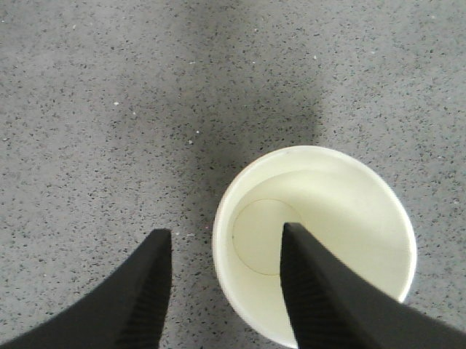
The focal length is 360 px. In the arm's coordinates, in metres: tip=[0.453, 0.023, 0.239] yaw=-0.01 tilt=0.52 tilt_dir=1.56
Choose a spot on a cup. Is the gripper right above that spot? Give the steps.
Cup: pixel (342, 211)
Going straight down, the gripper lands at: (223, 240)
Offset right in the picture ≈ 0.064 m
Offset up in the picture ≈ 0.013 m
Picture right, in the arm's axes = (cos(yaw), sin(yaw)) = (cos(-0.01), sin(-0.01)) = (1.000, -0.010)
Picture up, in the arm's axes = (-sin(yaw), cos(yaw)) = (0.010, 1.000)
Move = offset right × picture right + offset up × picture up = 0.064 × (1.000, -0.010) + 0.013 × (0.010, 1.000) = (0.064, 0.012) m
New position = tip + move = (0.453, 0.023) + (0.064, 0.012) = (0.517, 0.035) m
Length of the move = √(0.064² + 0.012²) = 0.065 m
Lined up (within 0.02 m)? 0.065 ≥ 0.02, so no
